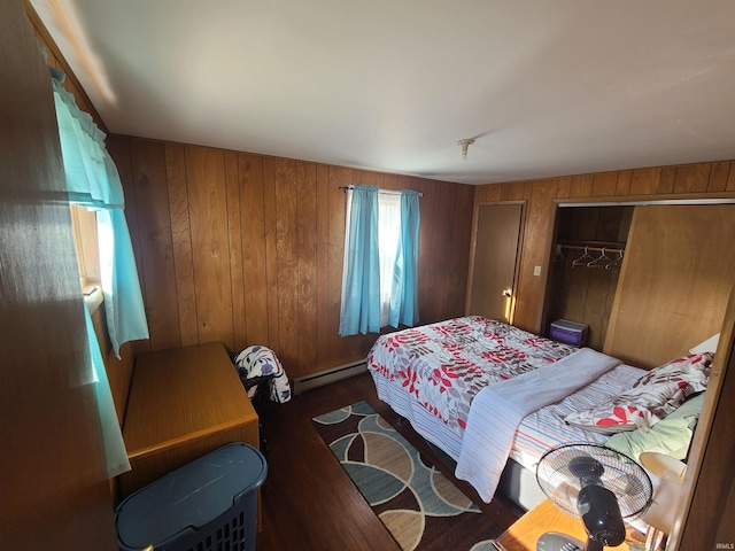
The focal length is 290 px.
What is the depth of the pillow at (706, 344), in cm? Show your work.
Endpoints: (689, 352), (720, 334)
Actual size ~ 23.6 cm
Apparent size = sqrt((720 - 689)**2 + (352 - 334)**2) = 36 px
Depth = focal length * actual size / apparent size = 290 * 23.6 / 36 = 190.1 cm
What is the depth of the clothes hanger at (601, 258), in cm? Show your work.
Endpoints: (587, 262), (610, 262)
Actual size ~ 27.1 cm
Apparent size = 610 - 587 = 23 px
Depth = focal length * actual size / apparent size = 290 * 27.1 / 23 = 341.7 cm
